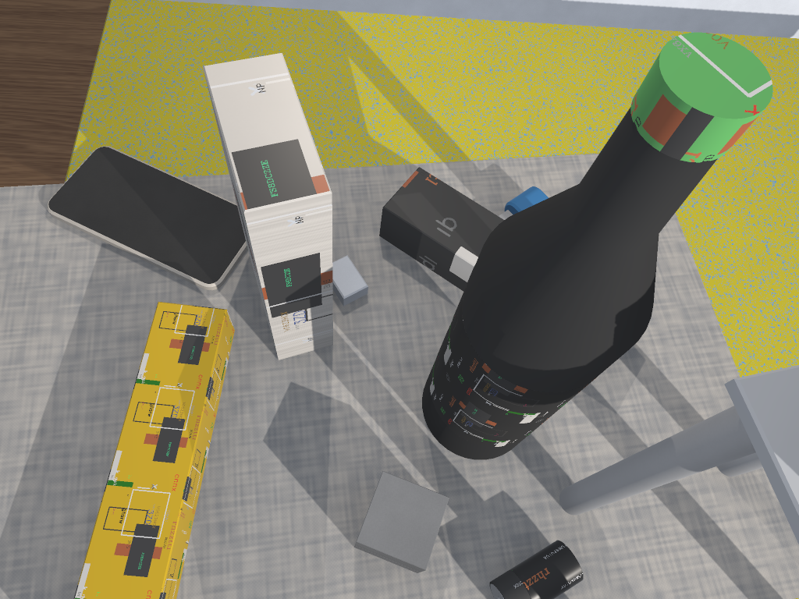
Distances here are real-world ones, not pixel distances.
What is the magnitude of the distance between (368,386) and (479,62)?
330 mm

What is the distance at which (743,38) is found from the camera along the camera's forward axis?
62.3cm

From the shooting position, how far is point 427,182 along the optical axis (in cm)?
45.7

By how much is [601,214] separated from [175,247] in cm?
34.0

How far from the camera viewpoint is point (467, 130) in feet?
1.760

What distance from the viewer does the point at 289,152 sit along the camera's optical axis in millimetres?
280

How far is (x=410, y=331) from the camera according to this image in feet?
1.469

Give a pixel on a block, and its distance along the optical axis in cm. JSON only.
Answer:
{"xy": [347, 281], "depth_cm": 44.6}

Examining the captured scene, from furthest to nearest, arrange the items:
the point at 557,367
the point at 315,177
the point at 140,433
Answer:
1. the point at 140,433
2. the point at 315,177
3. the point at 557,367

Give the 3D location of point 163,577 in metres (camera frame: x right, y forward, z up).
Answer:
(-0.127, 0.331, -0.149)

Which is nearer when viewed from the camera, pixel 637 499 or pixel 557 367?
pixel 557 367

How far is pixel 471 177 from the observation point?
514 mm

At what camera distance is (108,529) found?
13.35 inches

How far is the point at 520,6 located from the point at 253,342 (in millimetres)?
508

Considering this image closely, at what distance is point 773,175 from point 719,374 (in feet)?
0.694

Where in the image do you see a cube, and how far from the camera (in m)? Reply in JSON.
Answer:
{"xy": [402, 522], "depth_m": 0.350}

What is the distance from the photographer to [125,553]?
335mm

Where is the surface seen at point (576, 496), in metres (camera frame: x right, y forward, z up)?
(0.108, 0.377, -0.120)

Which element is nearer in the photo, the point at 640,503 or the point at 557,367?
the point at 557,367
